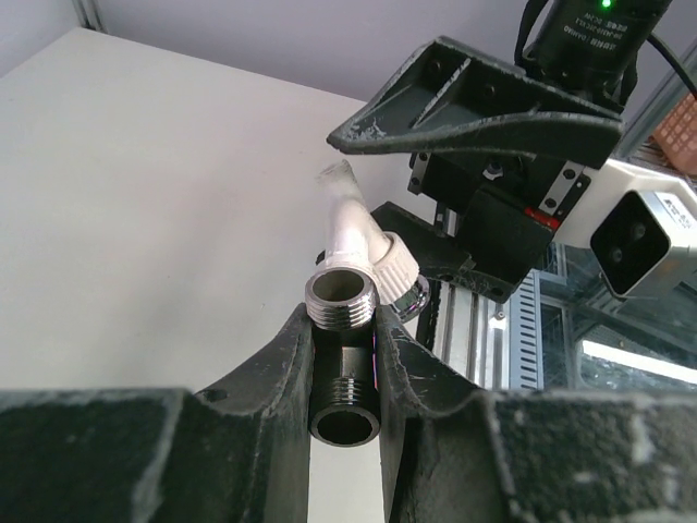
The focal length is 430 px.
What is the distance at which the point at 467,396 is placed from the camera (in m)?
0.071

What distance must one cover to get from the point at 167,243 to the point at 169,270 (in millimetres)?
41

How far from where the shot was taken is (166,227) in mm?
529

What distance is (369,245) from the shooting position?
0.196 m

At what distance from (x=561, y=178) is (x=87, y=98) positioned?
0.714 m

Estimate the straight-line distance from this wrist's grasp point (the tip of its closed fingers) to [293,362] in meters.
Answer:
0.056

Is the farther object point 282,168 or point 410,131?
point 282,168

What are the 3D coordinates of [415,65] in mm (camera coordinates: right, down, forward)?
(31, -95, 204)

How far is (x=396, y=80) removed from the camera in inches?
7.80

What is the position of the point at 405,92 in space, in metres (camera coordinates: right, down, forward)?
(0.026, -0.082, 0.203)

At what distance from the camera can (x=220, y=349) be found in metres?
0.445

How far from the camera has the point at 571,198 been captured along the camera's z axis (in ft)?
0.739

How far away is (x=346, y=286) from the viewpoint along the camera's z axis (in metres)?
0.147

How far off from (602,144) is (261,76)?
697 millimetres

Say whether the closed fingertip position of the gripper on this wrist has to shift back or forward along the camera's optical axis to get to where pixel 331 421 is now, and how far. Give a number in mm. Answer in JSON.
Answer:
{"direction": "back", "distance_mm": 25}

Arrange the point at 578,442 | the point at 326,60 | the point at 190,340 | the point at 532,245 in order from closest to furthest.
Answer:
1. the point at 578,442
2. the point at 532,245
3. the point at 190,340
4. the point at 326,60

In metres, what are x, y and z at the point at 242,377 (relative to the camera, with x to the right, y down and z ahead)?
(-0.022, 0.023, 0.086)

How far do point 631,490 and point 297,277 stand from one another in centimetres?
49.0

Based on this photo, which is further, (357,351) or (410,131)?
(410,131)

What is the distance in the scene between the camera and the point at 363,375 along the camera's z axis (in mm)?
125

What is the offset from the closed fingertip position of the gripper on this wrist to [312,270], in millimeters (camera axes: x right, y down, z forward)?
(-46, -8, 371)

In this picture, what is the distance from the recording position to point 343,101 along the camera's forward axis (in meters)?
0.745

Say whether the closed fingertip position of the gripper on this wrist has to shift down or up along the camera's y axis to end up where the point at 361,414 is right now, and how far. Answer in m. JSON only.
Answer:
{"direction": "down", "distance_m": 0.025}

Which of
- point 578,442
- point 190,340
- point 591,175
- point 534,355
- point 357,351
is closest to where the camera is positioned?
point 578,442

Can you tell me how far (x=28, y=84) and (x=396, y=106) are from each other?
0.731 meters

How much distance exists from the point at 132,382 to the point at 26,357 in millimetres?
107

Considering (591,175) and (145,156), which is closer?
(591,175)
